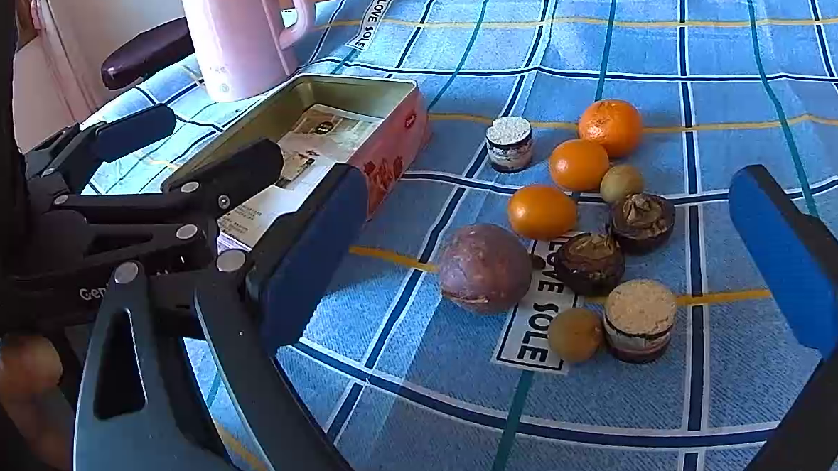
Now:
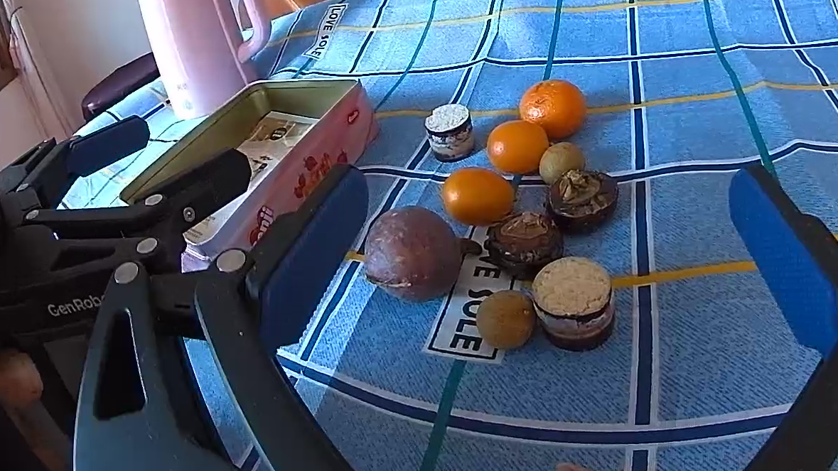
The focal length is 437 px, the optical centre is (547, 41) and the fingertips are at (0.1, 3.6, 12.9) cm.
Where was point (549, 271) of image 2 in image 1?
[621, 292]
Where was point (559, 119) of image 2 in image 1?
[620, 140]
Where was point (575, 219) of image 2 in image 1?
[637, 241]
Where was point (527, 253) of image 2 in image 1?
[595, 273]
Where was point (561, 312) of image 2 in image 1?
[633, 331]
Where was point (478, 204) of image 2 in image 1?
[544, 221]
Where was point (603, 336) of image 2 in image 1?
[662, 351]
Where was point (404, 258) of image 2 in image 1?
[483, 276]
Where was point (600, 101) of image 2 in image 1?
[653, 122]
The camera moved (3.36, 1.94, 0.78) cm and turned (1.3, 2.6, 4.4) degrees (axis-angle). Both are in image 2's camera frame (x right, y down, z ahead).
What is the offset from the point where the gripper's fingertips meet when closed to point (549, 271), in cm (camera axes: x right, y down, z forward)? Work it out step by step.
In image 1: (621, 292)
Lens distortion: too large to triangulate
Estimated depth ≈ 16.4 cm
Right of the camera ≈ 0.1 cm
Down from the camera ≈ 9.6 cm
From the fingertips = (right, down, depth) − fingertips = (0.1, 9.6, 16.4) − (0.1, 3.6, 12.9) = (0.0, 6.0, 3.5) cm
Between the fingers? no
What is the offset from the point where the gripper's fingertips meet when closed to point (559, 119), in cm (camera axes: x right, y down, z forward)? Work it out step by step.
In image 1: (620, 140)
Lens distortion: small
Corrected for the turn = (620, 140) rotated by (-1.3, -2.6, -4.4) degrees = (608, 145)
Parallax in x = 608 − 559 = 49 px
Pixels from centre = 608 − 547 = 61 px
Depth = (focal length × move right − pixels from centre × move ahead) ÷ parallax = (437 × 3.36 − 61 × 0.78) ÷ 49 = (1468.32 − 47.58) ÷ 49 = 1420.74 ÷ 49 = 29.0 cm
Right of the camera = (x − centre x) × depth ÷ focal length = (559 − 547) × 29.0 ÷ 437 = 0.8 cm
Down from the camera = (y − centre y) × depth ÷ focal length = (119 − 41) × 29.0 ÷ 437 = 5.2 cm
From the fingertips = (right, down, depth) − fingertips = (0.8, 5.2, 29.0) − (0.1, 3.6, 12.9) = (0.7, 1.6, 16.1) cm
Between the fingers? no
